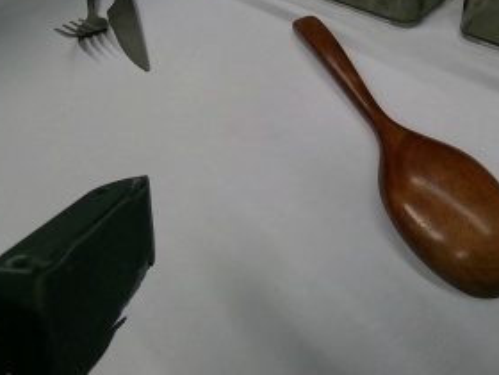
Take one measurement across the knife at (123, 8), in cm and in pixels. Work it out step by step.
Physical size ≈ 2.2 cm
Endpoints: (107, 13), (135, 6)
Size in pixels = √((135 - 107)² + (13 - 6)²) = 29 px
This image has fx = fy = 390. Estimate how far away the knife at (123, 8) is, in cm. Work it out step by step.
Depth = focal length · physical size / size in pixels = 390 · 2.2 / 29 = 29.6 cm
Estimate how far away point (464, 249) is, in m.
0.122
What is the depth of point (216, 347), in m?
0.125
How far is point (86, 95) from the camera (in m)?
0.229
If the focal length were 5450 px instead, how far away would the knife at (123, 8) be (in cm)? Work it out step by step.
Depth = focal length · physical size / size in pixels = 5450 · 2.2 / 29 = 413.4 cm
